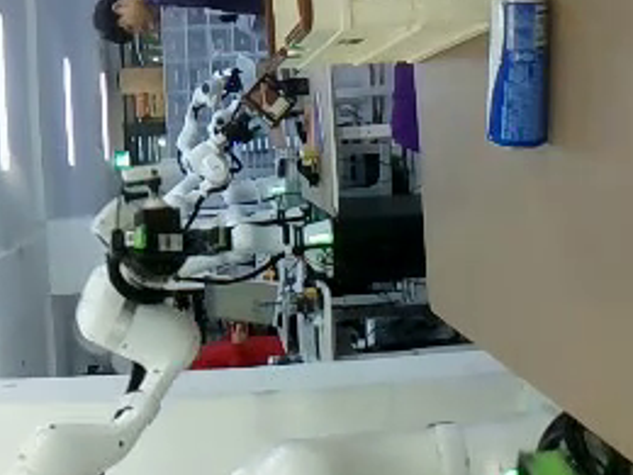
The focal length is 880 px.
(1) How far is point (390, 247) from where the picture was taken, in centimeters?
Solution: 326.5 cm.
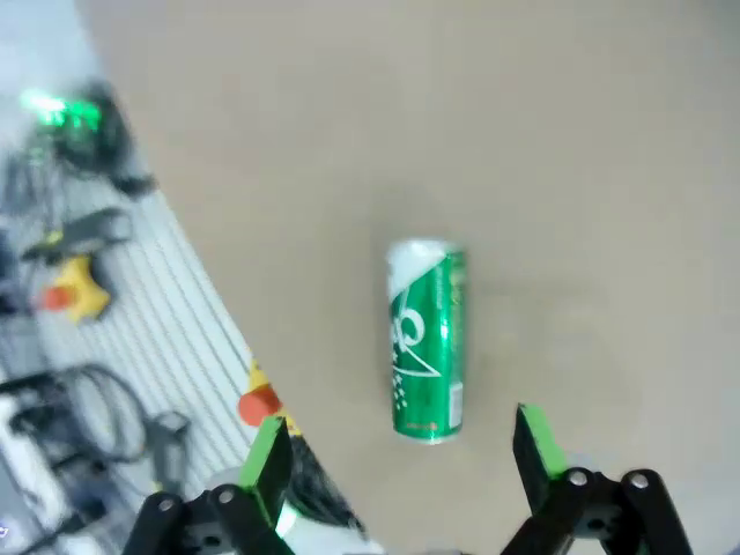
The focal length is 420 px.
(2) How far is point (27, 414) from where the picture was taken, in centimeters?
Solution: 54.3 cm.
